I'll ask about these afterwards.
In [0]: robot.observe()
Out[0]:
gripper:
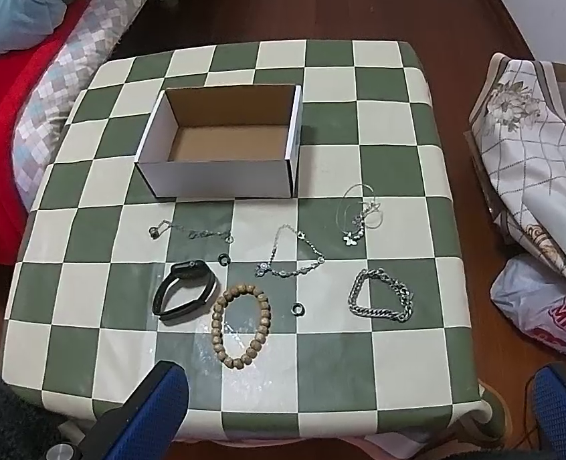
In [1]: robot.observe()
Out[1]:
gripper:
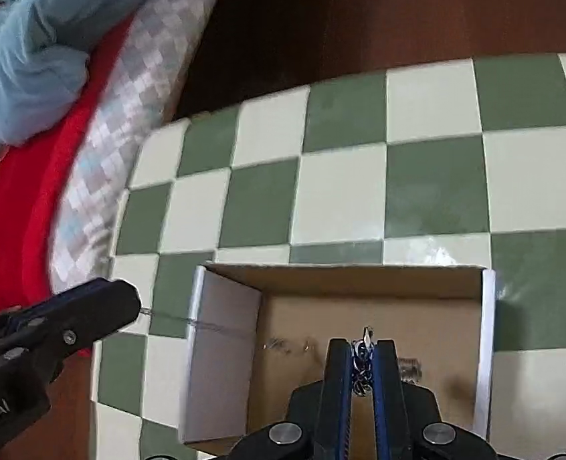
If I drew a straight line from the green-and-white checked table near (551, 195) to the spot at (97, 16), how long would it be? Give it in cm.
63.1cm
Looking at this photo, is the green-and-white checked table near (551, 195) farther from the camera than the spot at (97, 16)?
no
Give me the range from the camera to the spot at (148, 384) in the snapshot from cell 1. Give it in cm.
35.8cm
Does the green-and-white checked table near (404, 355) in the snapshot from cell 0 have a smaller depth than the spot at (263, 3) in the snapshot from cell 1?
yes
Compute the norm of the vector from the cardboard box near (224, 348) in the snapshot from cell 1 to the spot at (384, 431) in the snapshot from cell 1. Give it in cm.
21.8cm
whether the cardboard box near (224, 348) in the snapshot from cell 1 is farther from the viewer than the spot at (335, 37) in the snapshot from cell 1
no
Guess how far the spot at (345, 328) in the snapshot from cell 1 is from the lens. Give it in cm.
27.9cm
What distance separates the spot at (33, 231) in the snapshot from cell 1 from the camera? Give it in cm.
47.1cm
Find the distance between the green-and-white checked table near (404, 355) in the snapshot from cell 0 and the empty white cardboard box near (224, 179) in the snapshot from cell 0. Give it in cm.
27.2cm
